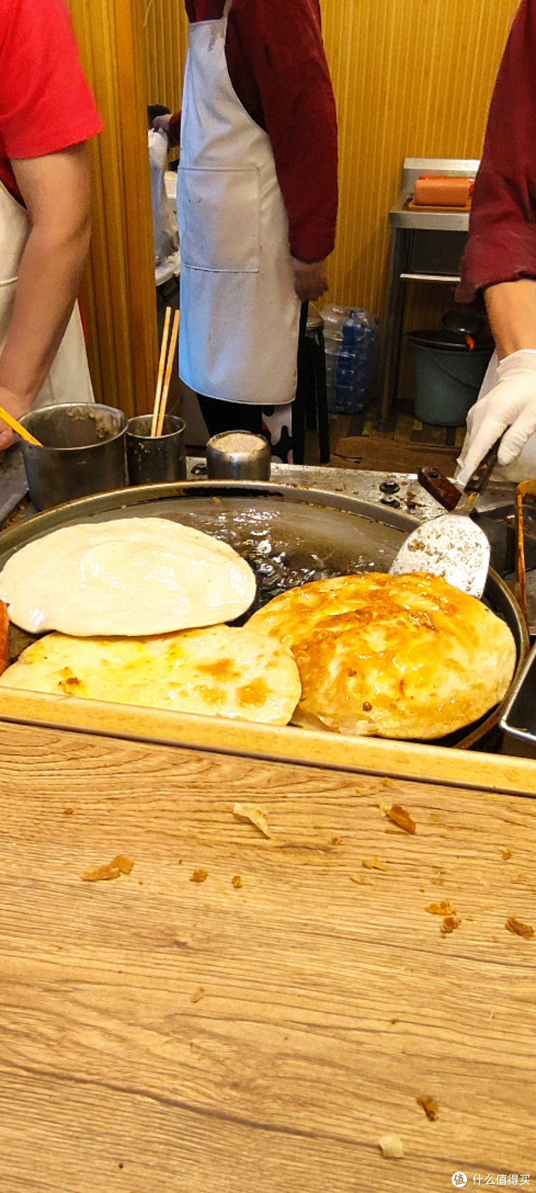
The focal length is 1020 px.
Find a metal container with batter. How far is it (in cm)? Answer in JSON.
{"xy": [74, 452], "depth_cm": 134.3}
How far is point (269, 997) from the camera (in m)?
0.695
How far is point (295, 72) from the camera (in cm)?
199.5
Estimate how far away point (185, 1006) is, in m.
0.690
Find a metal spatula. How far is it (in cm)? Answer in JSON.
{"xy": [450, 533], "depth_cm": 121.4}
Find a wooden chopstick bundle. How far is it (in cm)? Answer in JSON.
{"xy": [165, 371], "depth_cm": 145.2}
